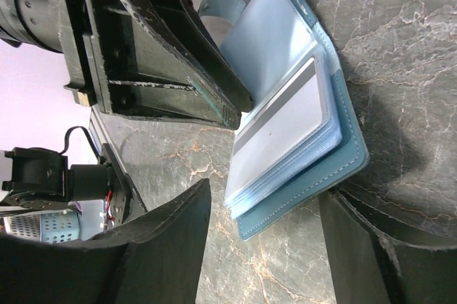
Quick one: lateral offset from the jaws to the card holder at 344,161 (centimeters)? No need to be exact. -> Looks like 3 cm to the right.
